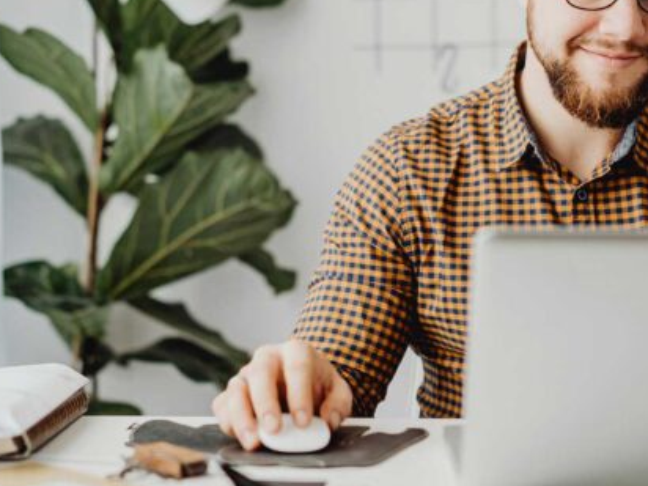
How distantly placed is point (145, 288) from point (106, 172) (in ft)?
0.79

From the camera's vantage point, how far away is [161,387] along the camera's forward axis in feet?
10.6

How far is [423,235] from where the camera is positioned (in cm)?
174

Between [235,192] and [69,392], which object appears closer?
[69,392]

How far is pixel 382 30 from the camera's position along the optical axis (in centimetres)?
313

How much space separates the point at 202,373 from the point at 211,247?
10.9 inches

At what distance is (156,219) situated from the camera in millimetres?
2805

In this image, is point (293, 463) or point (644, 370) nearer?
point (644, 370)

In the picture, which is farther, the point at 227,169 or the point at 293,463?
the point at 227,169

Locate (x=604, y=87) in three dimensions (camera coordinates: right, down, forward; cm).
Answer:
(33, -18, 173)

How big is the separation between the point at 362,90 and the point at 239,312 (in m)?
0.55

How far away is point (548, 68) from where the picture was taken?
5.81ft

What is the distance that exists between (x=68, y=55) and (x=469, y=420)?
2014 mm

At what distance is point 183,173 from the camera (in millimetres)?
2804

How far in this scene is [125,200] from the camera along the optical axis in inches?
124

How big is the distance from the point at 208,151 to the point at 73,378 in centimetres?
162

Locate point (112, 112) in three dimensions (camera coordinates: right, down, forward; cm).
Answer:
(-42, -26, 288)

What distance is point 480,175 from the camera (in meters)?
1.76

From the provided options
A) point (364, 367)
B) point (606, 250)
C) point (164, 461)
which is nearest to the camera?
point (606, 250)

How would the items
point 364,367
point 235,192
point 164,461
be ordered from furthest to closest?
point 235,192 > point 364,367 > point 164,461

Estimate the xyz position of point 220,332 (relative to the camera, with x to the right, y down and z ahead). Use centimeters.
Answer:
(-22, 19, 317)

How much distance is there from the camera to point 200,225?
2.80m

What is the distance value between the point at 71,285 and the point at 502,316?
2.07m
